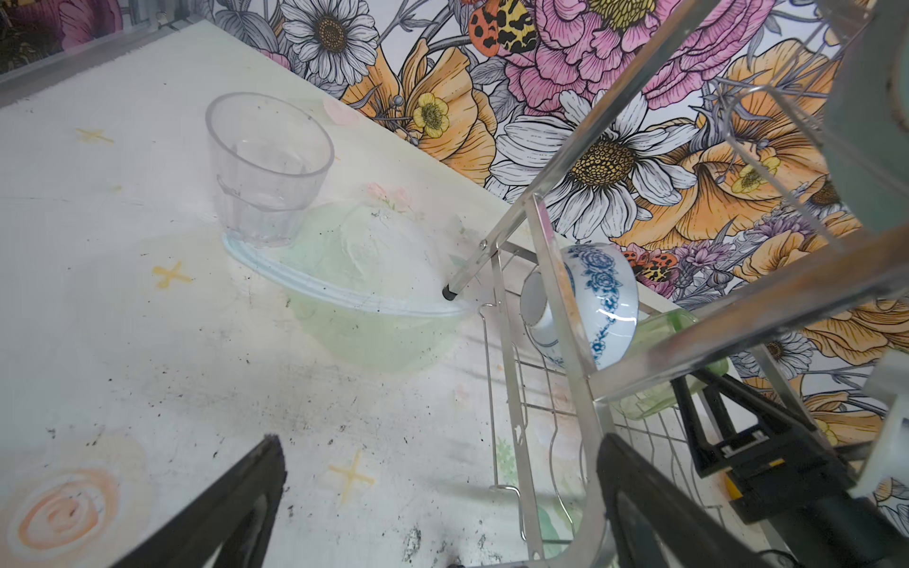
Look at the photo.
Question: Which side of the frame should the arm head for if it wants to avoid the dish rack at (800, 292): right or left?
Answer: Left

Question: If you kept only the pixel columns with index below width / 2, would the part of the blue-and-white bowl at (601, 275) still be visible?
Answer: No

